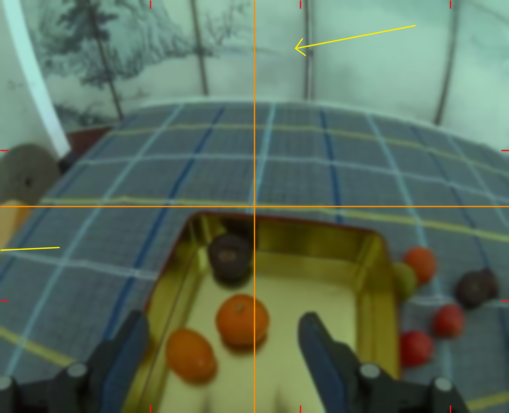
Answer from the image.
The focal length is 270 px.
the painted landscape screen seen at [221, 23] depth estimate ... 88.9 centimetres.
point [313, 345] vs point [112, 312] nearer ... Point [313, 345].
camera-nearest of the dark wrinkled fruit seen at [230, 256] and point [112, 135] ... The dark wrinkled fruit seen at [230, 256].
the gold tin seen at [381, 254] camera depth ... 21.3 centimetres.
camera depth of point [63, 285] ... 23.6 centimetres.
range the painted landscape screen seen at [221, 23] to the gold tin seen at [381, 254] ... 103.8 centimetres.
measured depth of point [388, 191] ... 34.3 centimetres.
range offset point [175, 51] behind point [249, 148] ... 61.0 centimetres.
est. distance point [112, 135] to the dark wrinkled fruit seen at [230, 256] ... 43.2 centimetres.
